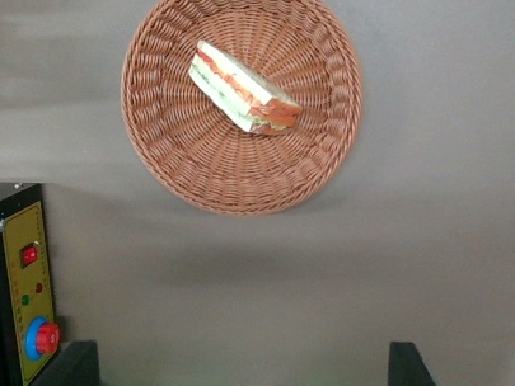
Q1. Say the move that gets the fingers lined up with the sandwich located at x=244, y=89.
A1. 2.9 centimetres to the left, then 10.0 centimetres up

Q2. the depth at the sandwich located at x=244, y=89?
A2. 53.8 centimetres

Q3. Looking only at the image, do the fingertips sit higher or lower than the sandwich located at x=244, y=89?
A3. lower

